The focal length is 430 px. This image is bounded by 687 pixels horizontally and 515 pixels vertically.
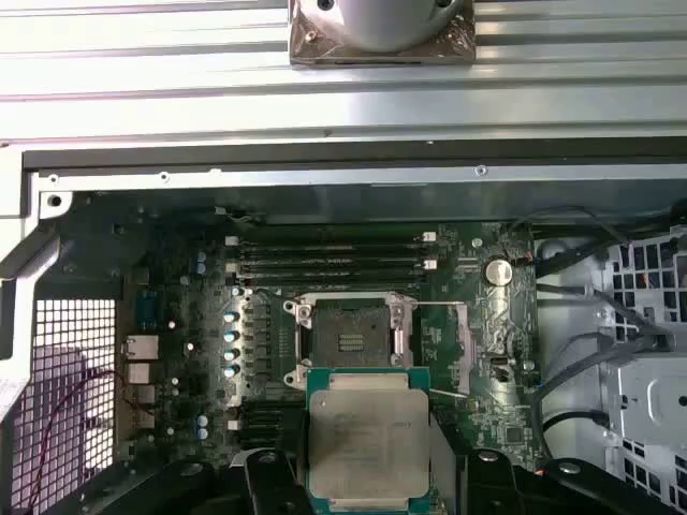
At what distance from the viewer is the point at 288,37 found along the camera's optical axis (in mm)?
371

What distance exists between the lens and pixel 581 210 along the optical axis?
0.968ft

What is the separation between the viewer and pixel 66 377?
0.24 metres

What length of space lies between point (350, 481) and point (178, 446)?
8.66 inches

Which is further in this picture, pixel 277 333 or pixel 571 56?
pixel 571 56

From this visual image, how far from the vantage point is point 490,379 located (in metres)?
0.32

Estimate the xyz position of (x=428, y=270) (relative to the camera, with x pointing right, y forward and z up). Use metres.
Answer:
(0.065, 0.316, -0.006)

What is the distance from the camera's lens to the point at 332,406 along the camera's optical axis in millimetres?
155

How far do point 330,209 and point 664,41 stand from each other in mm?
316

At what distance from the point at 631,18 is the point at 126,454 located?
0.52 m

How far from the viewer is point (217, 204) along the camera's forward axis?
0.28 metres

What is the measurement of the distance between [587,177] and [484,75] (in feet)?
0.72

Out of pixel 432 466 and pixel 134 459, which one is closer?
pixel 432 466

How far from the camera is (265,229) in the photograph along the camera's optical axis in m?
0.33

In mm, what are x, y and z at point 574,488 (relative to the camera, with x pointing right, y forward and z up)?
(56, 100, -54)

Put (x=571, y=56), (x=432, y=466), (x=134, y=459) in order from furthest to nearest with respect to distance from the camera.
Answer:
(x=571, y=56) → (x=134, y=459) → (x=432, y=466)

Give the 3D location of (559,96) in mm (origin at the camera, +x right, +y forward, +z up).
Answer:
(184, 354, 140)

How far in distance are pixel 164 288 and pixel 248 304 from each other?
6.7 centimetres

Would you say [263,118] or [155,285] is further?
[263,118]

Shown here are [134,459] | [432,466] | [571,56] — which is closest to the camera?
[432,466]

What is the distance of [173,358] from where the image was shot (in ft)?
1.07

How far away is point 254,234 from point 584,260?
0.27 m

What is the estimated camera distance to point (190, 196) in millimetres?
254
